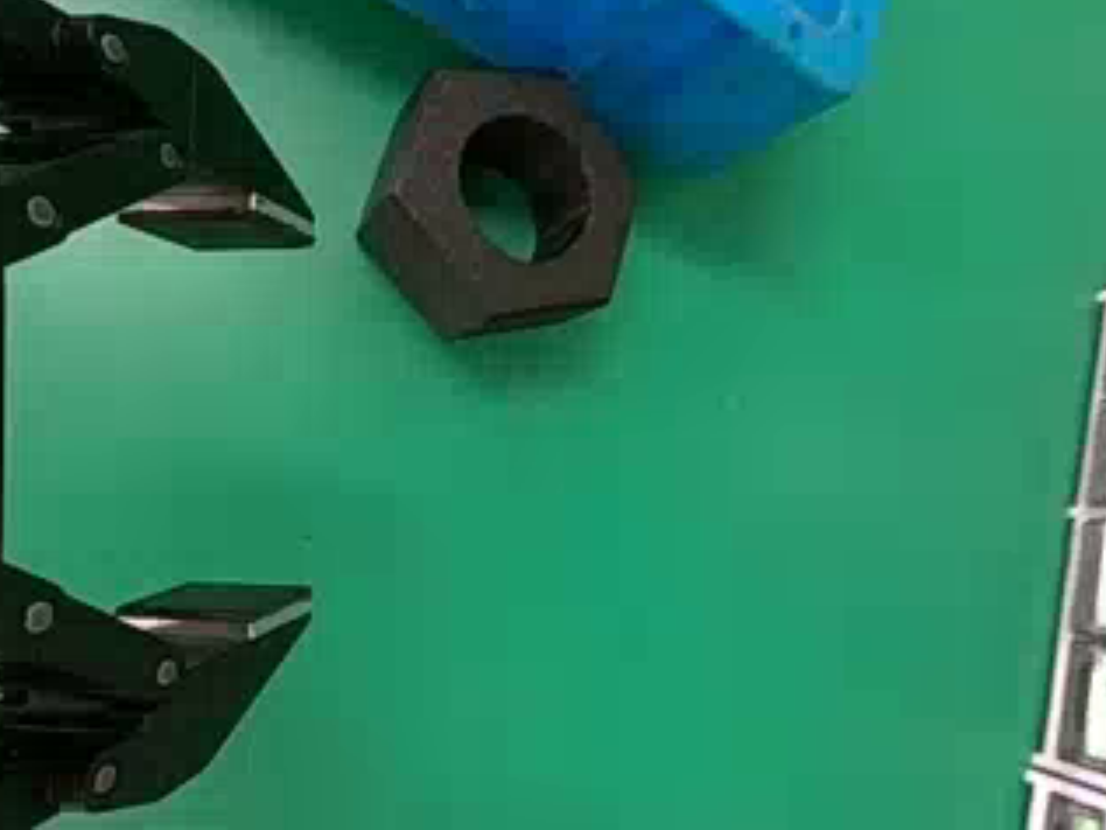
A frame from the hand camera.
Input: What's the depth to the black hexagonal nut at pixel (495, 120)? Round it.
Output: 26 centimetres from the camera.
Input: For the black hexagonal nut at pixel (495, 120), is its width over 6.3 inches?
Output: No
